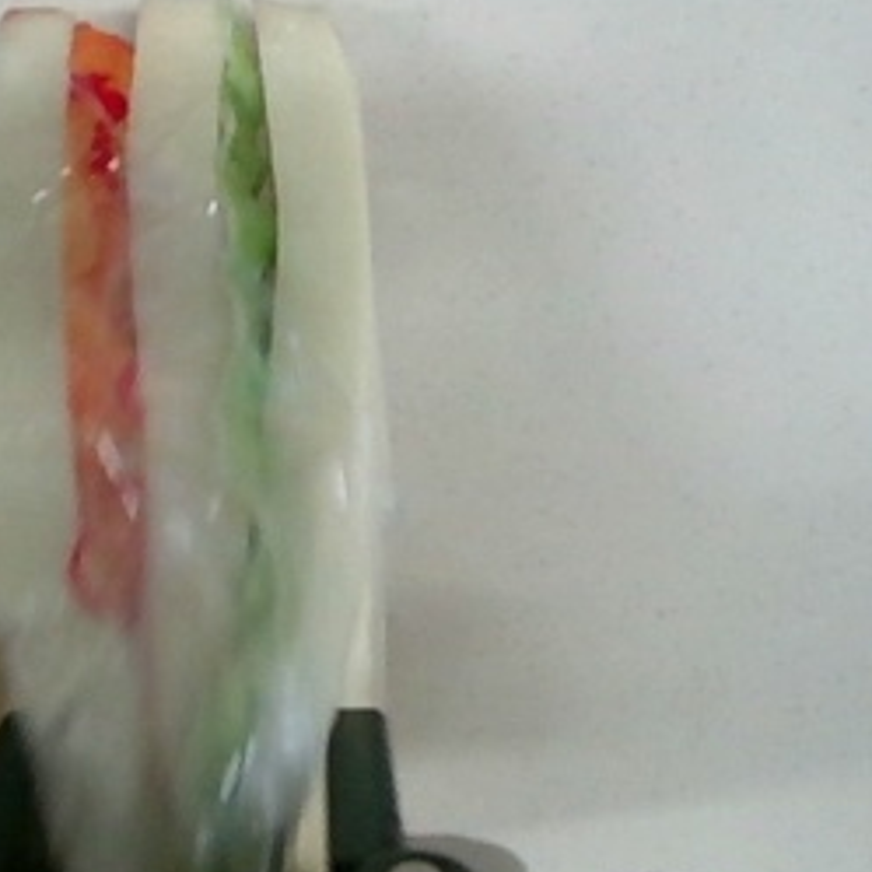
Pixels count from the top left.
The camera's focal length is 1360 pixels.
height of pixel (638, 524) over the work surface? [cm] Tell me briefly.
Its height is 0.0 centimeters.
